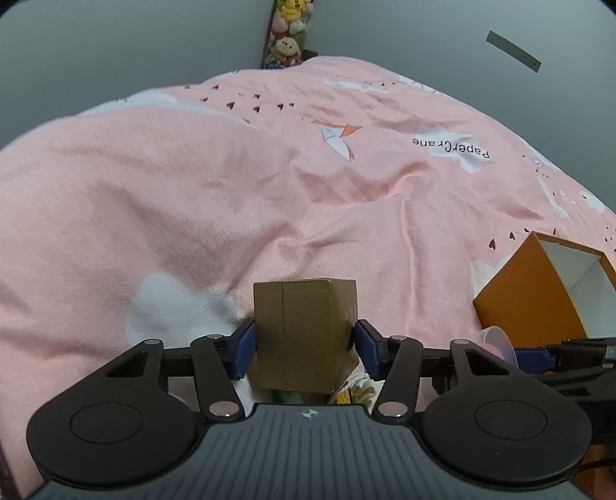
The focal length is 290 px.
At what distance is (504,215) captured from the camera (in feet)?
1.399

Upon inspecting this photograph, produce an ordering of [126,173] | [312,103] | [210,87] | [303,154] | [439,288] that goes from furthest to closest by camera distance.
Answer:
1. [312,103]
2. [210,87]
3. [303,154]
4. [439,288]
5. [126,173]

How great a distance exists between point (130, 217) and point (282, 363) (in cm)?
10.2

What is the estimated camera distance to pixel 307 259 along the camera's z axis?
0.217 m

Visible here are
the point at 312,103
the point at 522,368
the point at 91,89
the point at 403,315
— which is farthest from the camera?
the point at 91,89

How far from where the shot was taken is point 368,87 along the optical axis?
0.670 m

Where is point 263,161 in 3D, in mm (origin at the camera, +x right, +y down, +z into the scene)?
(-38, -78, 228)

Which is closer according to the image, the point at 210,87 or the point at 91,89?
the point at 210,87

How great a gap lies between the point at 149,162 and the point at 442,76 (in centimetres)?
208.1

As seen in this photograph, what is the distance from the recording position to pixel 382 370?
0.100m

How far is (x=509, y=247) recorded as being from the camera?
1.056 ft

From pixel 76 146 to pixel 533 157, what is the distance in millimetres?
1229

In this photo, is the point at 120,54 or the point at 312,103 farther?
the point at 120,54

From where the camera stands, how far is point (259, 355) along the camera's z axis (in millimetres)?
133

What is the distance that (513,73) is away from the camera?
128.3cm

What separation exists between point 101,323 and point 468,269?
0.336 metres

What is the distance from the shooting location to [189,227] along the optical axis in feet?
0.484

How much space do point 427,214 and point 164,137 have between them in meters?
0.284

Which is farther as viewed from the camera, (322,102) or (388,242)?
(322,102)

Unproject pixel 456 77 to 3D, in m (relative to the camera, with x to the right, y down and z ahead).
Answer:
(1.002, -1.221, 1.497)

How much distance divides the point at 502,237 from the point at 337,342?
1.076ft

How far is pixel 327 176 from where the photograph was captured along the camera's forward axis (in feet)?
0.966
